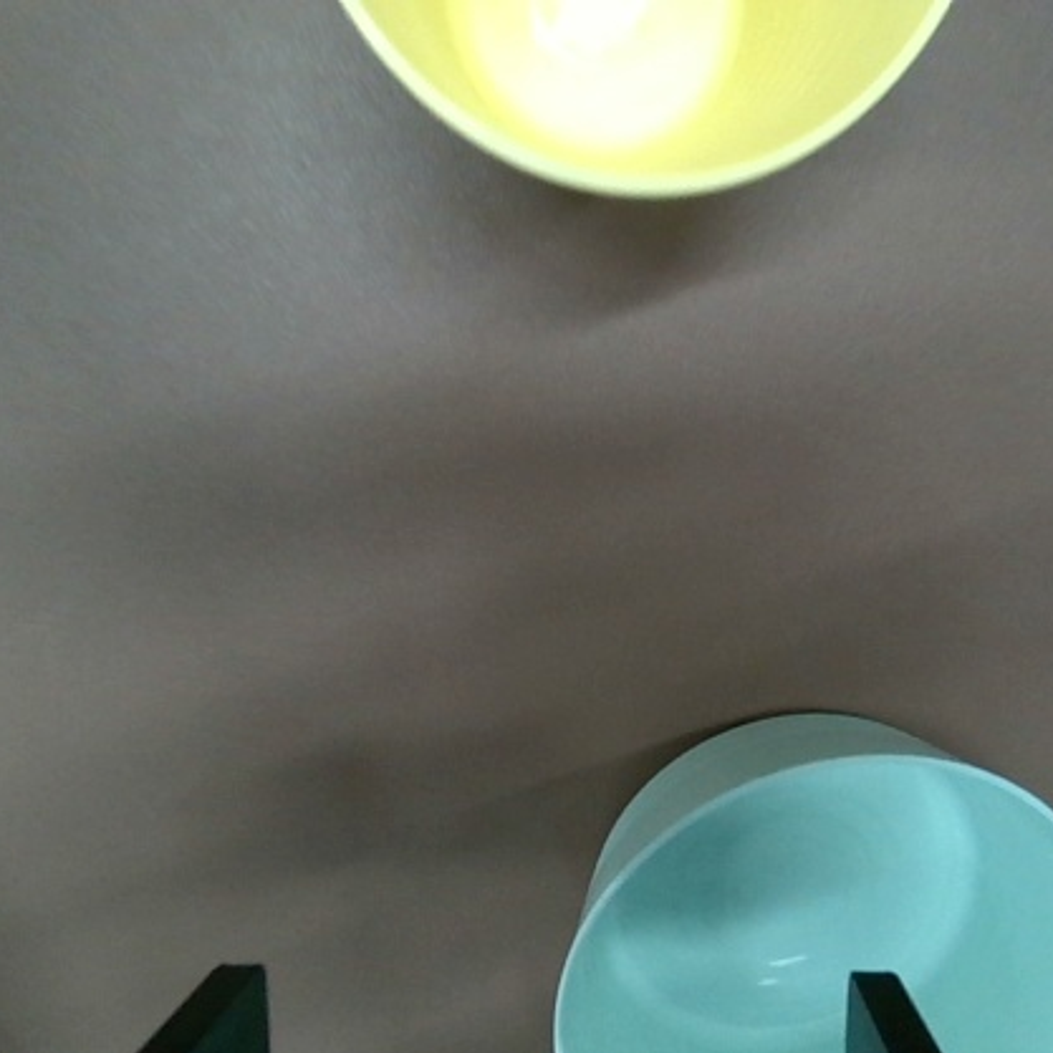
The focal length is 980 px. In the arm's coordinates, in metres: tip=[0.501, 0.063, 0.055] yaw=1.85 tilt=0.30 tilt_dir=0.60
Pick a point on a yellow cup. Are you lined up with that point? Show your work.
Yellow cup: at (642, 99)
Spot straight below the gripper: (549, 777)
Error right in the picture ≈ 0.023 m
Error up in the picture ≈ 0.140 m
Picture right, in the arm's axes = (cos(yaw), sin(yaw)) = (cos(1.85), sin(1.85)) = (-0.276, 0.961)
Picture up, in the arm's axes = (-sin(yaw), cos(yaw)) = (-0.961, -0.276)
Move = error right × picture right + error up × picture up = 0.023 × (-0.276, 0.961) + 0.140 × (-0.961, -0.276) = (-0.141, -0.017) m
New position = tip + move = (0.501, 0.063) + (-0.141, -0.017) = (0.360, 0.046) m
Length of the move = √((-0.141)² + (-0.017)²) = 0.142 m
Lined up (within 0.02 m)? 0.142 ≥ 0.02, so no
